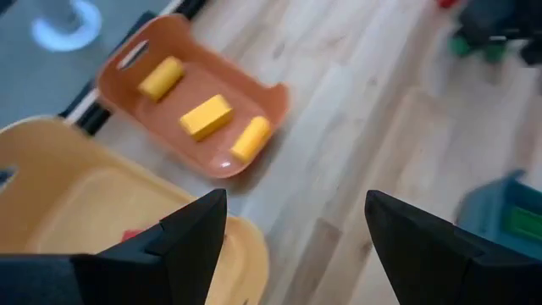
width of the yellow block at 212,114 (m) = 0.04
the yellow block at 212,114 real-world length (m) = 0.06
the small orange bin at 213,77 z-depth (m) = 0.40
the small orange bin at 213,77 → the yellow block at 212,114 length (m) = 0.07
